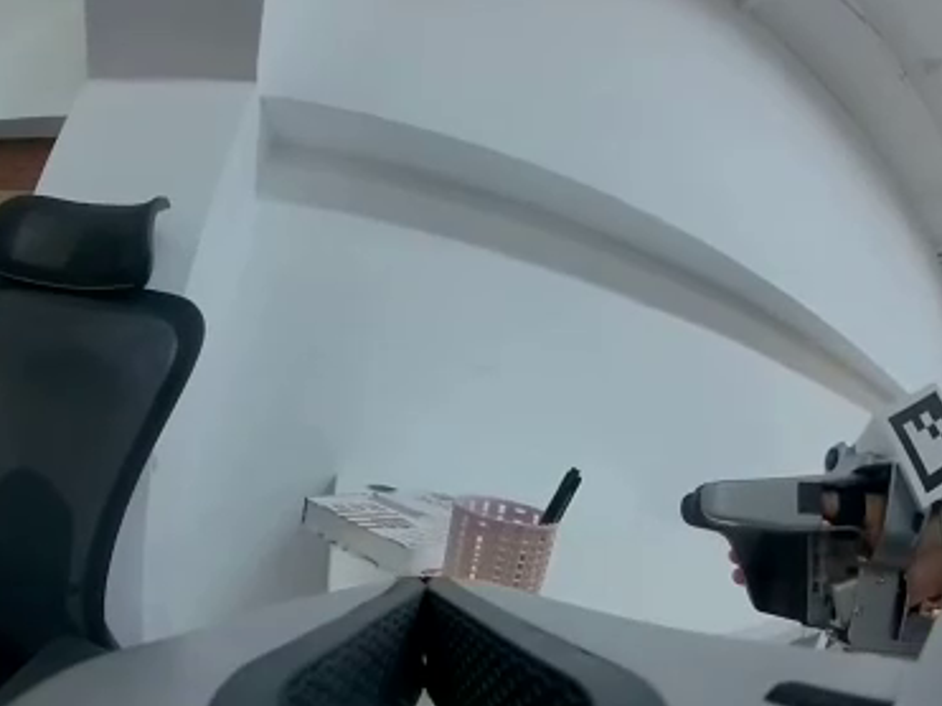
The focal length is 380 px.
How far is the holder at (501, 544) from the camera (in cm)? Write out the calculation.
Actual span ≈ 7.5 cm
Edges: (450, 533), (550, 552)
Apparent span = sqrt((550 - 450)^2 + (552 - 533)^2) = 102 px
Distance = focal length * actual span / apparent span = 380 * 7.5 / 102 = 27.9 cm
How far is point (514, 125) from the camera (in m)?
0.743
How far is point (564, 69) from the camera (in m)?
0.786
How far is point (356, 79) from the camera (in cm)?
67.4
